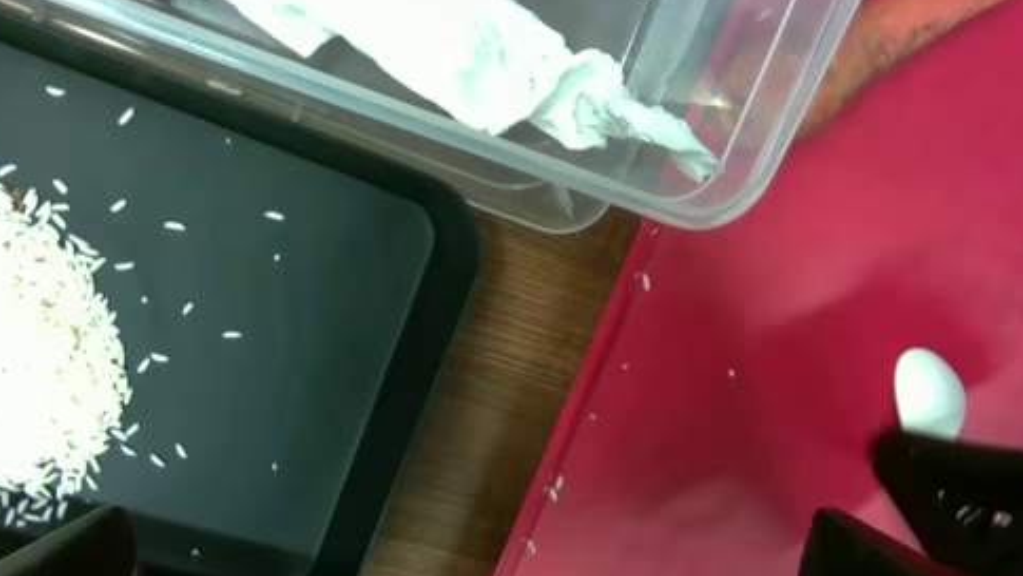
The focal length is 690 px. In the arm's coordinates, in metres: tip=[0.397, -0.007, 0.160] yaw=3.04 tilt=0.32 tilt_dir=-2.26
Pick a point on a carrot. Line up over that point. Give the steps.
Carrot: at (918, 11)
Going straight down, the gripper lands at: (393, 309)
Error right in the picture ≈ 0.189 m
Error up in the picture ≈ 0.109 m
Picture right, in the arm's axes = (cos(yaw), sin(yaw)) = (cos(3.04), sin(3.04)) = (-0.995, 0.101)
Picture up, in the arm's axes = (-sin(yaw), cos(yaw)) = (-0.101, -0.995)
Move = error right * picture right + error up * picture up = 0.189 * (-0.995, 0.101) + 0.109 * (-0.101, -0.995) = (-0.199, -0.089) m
Goal = tip + move = (0.397, -0.007) + (-0.199, -0.089) = (0.198, -0.096) m
Distance to move = sqrt((-0.199)^2 + (-0.089)^2) = 0.218 m
Already lined up (within 0.02 m)? 0.218 >= 0.02, so no
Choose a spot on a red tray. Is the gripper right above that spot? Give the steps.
Red tray: at (941, 235)
Going straight down, the gripper lands at: (393, 309)
Error right in the picture ≈ 0.237 m
Error up in the picture ≈ 0.025 m
Picture right, in the arm's axes = (cos(yaw), sin(yaw)) = (cos(3.04), sin(3.04)) = (-0.995, 0.101)
Picture up, in the arm's axes = (-sin(yaw), cos(yaw)) = (-0.101, -0.995)
Move = error right * picture right + error up * picture up = 0.237 * (-0.995, 0.101) + 0.025 * (-0.101, -0.995) = (-0.238, -0.001) m
Goal = tip + move = (0.397, -0.007) + (-0.238, -0.001) = (0.159, -0.008) m
Distance to move = sqrt((-0.238)^2 + (-0.001)^2) = 0.238 m
Lined up (within 0.02 m)? 0.238 >= 0.02, so no
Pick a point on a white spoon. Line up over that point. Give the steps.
White spoon: at (931, 395)
Going straight down, the gripper lands at: (393, 309)
Error right in the picture ≈ 0.244 m
Error up in the picture ≈ -0.048 m
Picture right, in the arm's axes = (cos(yaw), sin(yaw)) = (cos(3.04), sin(3.04)) = (-0.995, 0.101)
Picture up, in the arm's axes = (-sin(yaw), cos(yaw)) = (-0.101, -0.995)
Move = error right * picture right + error up * picture up = 0.244 * (-0.995, 0.101) + (-0.048) * (-0.101, -0.995) = (-0.238, 0.072) m
Goal = tip + move = (0.397, -0.007) + (-0.238, 0.072) = (0.159, 0.065) m
Distance to move = sqrt((-0.238)^2 + 0.072^2) = 0.249 m
Already lined up (within 0.02 m)? 0.249 >= 0.02, so no
